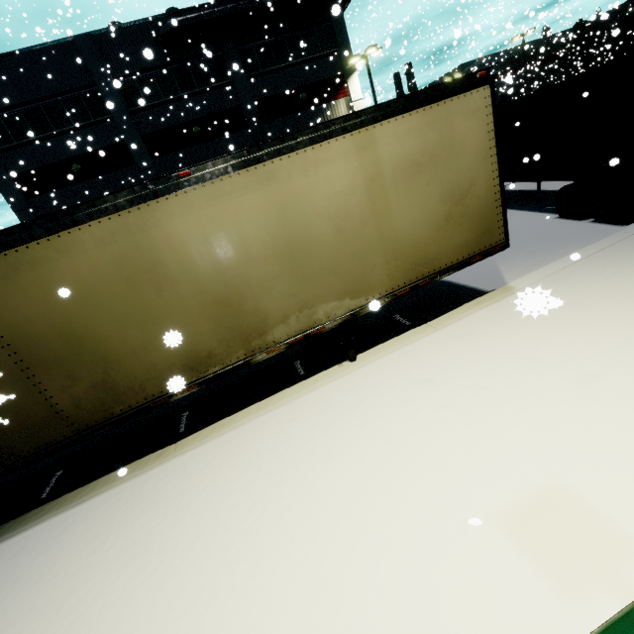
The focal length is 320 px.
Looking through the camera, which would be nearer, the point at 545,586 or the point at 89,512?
the point at 545,586

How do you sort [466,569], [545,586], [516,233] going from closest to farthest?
1. [545,586]
2. [466,569]
3. [516,233]

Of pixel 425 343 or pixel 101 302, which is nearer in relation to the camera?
pixel 101 302

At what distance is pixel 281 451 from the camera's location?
437 centimetres

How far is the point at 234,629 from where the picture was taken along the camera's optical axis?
2697mm

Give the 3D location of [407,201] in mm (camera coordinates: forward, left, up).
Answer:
(4984, -1425, 1815)

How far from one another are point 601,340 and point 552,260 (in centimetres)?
394

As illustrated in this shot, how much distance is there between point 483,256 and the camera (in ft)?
18.6

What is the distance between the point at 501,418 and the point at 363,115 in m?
4.36

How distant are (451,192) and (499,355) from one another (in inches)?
106

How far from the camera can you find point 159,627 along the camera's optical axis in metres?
2.91

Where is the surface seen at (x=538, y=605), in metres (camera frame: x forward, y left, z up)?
(2.23, -1.56, -2.03)

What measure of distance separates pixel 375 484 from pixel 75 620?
334 centimetres

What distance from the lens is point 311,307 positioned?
5020 mm

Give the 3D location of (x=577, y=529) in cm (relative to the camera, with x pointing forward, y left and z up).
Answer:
(254, -209, -170)

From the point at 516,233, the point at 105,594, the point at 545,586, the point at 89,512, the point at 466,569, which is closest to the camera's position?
the point at 545,586

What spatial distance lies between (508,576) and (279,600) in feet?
6.23

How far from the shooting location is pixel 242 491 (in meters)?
3.98

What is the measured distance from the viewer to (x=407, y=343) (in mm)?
5758

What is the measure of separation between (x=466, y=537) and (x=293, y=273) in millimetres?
3657

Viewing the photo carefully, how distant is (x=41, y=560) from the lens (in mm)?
4059

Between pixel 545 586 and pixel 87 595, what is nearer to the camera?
pixel 545 586

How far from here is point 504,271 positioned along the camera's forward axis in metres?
7.70
